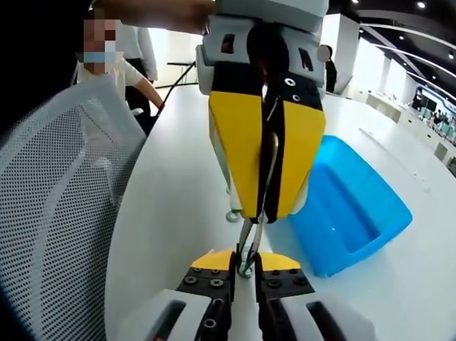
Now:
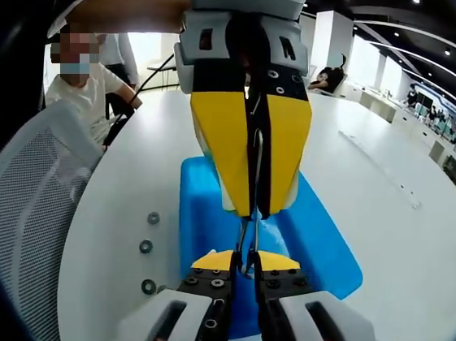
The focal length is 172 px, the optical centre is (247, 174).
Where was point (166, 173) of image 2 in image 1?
hidden
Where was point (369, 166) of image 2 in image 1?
[387, 156]
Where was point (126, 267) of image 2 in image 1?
[214, 237]
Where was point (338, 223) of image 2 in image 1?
hidden
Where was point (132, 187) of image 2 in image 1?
[197, 163]
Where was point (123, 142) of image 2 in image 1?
[168, 126]
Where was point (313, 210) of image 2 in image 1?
[368, 176]
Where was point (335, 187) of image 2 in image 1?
hidden
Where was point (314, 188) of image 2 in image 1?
hidden
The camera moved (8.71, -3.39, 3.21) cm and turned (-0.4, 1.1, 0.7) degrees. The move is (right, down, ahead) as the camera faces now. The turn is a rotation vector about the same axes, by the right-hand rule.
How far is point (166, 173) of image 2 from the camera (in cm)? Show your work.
In image 1: hidden, so can't triangulate
Estimated depth ≈ 23.3 cm
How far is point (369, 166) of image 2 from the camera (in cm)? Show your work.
In image 1: (387, 156)
Lens distortion: too large to triangulate
Estimated depth ≈ 30.4 cm
